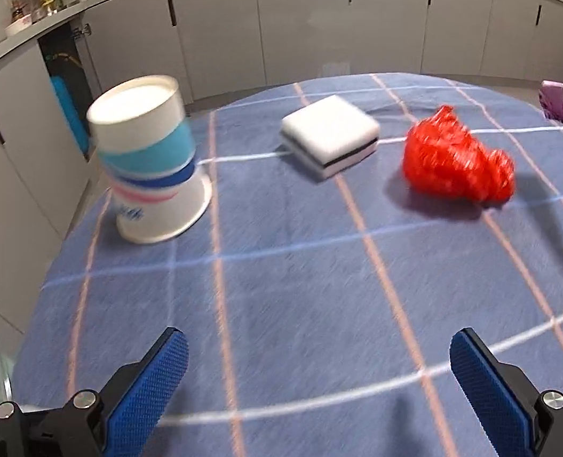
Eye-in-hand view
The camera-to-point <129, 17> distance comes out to 115.2 cm.
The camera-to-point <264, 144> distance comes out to 26.4 cm.
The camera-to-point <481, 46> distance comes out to 142.6 cm.
